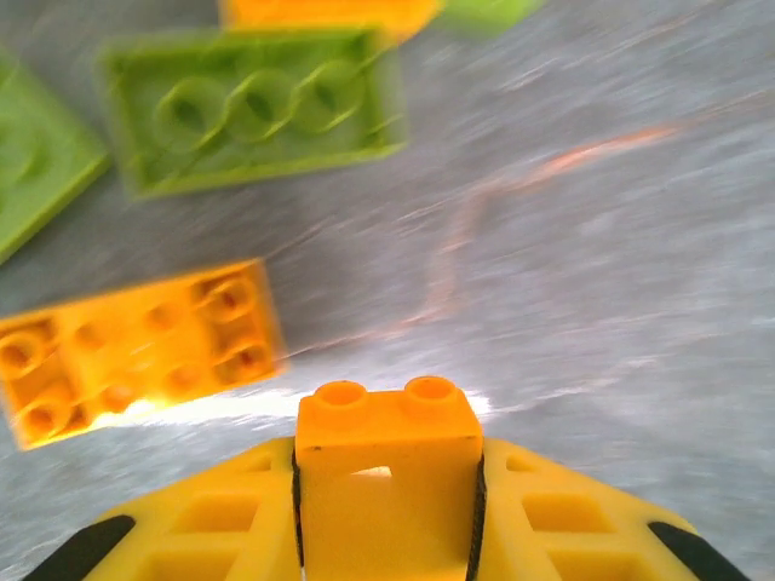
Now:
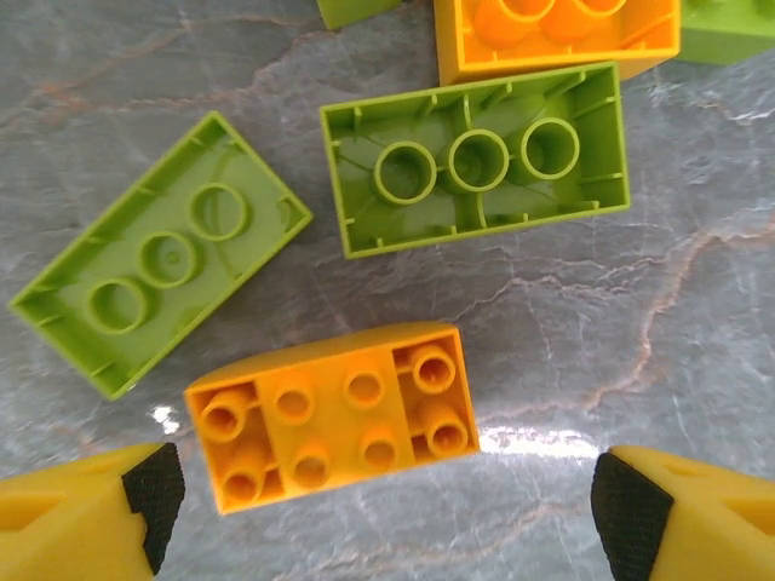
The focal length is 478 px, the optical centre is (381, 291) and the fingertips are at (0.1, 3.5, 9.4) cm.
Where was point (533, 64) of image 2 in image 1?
[297, 21]
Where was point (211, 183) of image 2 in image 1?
[4, 122]
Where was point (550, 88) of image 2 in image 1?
[324, 47]
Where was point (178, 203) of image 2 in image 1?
out of view
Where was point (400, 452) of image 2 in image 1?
[205, 376]
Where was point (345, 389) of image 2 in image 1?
[143, 321]
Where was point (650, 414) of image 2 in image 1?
[449, 340]
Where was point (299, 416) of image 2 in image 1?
[98, 350]
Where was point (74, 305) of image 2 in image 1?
out of view
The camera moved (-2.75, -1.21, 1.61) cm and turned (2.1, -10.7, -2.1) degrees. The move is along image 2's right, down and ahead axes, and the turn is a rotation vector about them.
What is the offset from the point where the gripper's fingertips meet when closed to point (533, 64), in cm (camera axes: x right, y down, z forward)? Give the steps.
In image 1: (297, 21)
Lens distortion: small
Corrected for the turn = (297, 21) rotated by (-2.1, 10.7, 2.1) degrees = (397, 46)
Disparity in x = 397 - 533 = -136 px
Pixels from centre = 397 - 381 = 16 px
Depth = (focal length × move right - pixels from centre × move ahead) / disparity = (478 × (-2.75) - 16 × 1.61) / (-136) = (-1314.5 - 25.76) / (-136) = -1340.26 / (-136) = 9.9 cm
Right of the camera = (x - centre x) × depth / focal length = (533 - 381) × 9.9 / 478 = 3.1 cm
Down from the camera = (y - centre y) × depth / focal length = (64 - 291) × 9.9 / 478 = -4.7 cm
Offset = (right, down, depth) - fingertips = (3.1, -4.7, 9.9) - (0.1, 3.5, 9.4) = (3.0, -8.2, 0.5) cm
Would the fingertips close on that exact spot? no
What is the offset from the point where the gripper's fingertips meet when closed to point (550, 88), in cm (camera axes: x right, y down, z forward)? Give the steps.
In image 1: (324, 47)
Lens distortion: small
Corrected for the turn = (324, 47) rotated by (-2.1, 10.7, 2.1) degrees = (422, 69)
Disparity in x = 422 - 550 = -128 px
Pixels from centre = 422 - 381 = 41 px
Depth = (focal length × move right - pixels from centre × move ahead) / disparity = (478 × (-2.75) - 41 × 1.61) / (-128) = (-1314.5 - 66.01) / (-128) = -1380.51 / (-128) = 10.8 cm
Right of the camera = (x - centre x) × depth / focal length = (550 - 381) × 10.8 / 478 = 3.8 cm
Down from the camera = (y - centre y) × depth / focal length = (88 - 291) × 10.8 / 478 = -4.6 cm
Offset = (right, down, depth) - fingertips = (3.8, -4.6, 10.8) - (0.1, 3.5, 9.4) = (3.7, -8.1, 1.4) cm
Would the fingertips close on that exact spot? no
